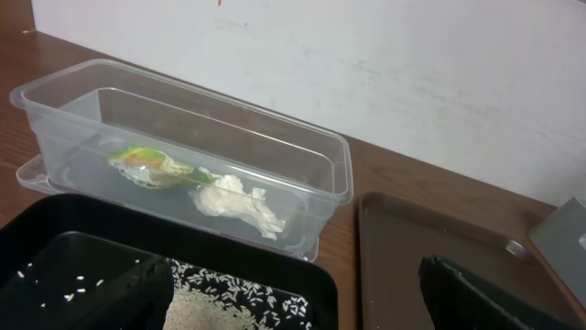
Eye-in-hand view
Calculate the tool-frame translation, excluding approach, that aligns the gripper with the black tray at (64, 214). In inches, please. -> Left 8.0 in, down 3.2 in
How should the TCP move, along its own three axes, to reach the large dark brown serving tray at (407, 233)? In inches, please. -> Right 6.3 in, down 7.9 in, forward 10.5 in
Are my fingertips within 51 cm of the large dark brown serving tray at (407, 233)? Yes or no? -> Yes
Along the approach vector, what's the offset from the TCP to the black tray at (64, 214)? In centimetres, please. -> 14.4 cm
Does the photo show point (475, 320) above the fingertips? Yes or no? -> No
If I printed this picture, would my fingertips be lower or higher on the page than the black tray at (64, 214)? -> Lower
